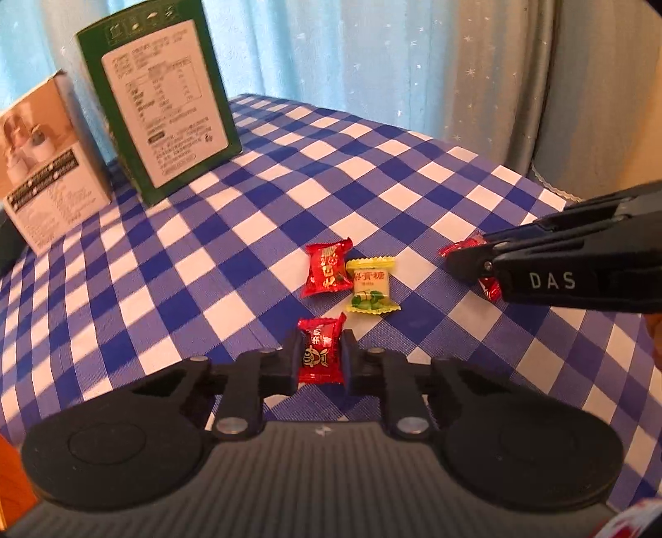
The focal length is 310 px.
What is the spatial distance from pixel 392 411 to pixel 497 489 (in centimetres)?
3.3

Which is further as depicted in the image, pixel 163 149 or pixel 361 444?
pixel 163 149

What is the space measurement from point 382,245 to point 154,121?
0.778 ft

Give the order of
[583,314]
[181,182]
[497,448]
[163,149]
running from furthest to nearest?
[181,182]
[163,149]
[583,314]
[497,448]

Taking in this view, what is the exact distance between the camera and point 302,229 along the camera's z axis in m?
0.233

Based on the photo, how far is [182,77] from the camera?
0.768 ft

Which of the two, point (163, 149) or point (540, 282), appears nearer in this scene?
point (540, 282)

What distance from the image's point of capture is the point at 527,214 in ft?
0.733

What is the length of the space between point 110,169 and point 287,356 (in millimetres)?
451

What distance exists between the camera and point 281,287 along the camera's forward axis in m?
0.200

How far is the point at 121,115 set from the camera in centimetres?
21.2

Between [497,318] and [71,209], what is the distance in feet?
1.436

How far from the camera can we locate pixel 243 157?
0.320 metres

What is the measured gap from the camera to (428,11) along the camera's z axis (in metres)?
0.572

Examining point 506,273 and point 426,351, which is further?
point 426,351

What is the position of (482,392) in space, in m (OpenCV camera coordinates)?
(0.046, 0.038, 0.074)

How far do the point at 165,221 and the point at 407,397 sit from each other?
261mm

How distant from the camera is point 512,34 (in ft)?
2.005

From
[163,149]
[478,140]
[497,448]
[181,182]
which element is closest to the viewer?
[497,448]

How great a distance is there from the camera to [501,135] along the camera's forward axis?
883mm

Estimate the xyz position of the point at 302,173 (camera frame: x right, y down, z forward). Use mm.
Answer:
(-19, -83, 282)

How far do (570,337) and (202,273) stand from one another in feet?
0.850

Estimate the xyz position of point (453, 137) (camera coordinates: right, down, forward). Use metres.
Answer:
(0.464, -0.442, 0.964)
